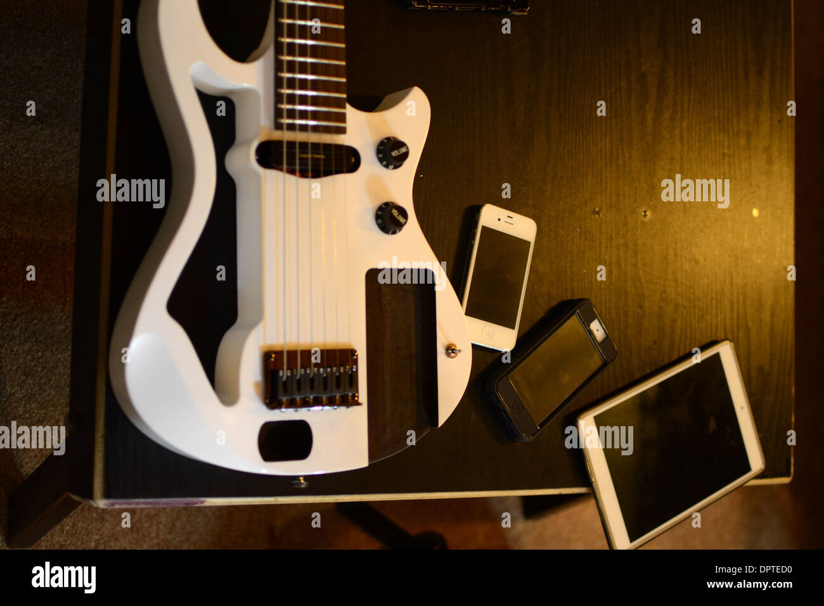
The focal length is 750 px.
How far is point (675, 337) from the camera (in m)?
0.749
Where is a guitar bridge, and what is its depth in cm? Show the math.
Position in the image: (310, 378)
Edge pixels: (263, 380), (357, 377)
Apparent size = √((357 − 263)² + (380 − 377)²) = 94 px
True size ≈ 7.1 cm
Depth = focal length × true size ÷ apparent size = 750 × 7.1 ÷ 94 = 56.6 cm
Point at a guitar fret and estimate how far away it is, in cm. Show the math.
Position in the image: (310, 107)
Edge pixels: (277, 106), (345, 110)
Apparent size = √((345 − 277)² + (110 − 106)²) = 68 px
True size ≈ 5.2 cm
Depth = focal length × true size ÷ apparent size = 750 × 5.2 ÷ 68 = 57.4 cm
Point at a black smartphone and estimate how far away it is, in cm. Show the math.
Position in the image: (551, 368)
Edge pixels: (504, 422), (598, 317)
Apparent size = √((598 − 504)² + (422 − 317)²) = 141 px
True size ≈ 13.2 cm
Depth = focal length × true size ÷ apparent size = 750 × 13.2 ÷ 141 = 70.2 cm
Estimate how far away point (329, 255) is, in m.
0.587
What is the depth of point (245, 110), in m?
0.584
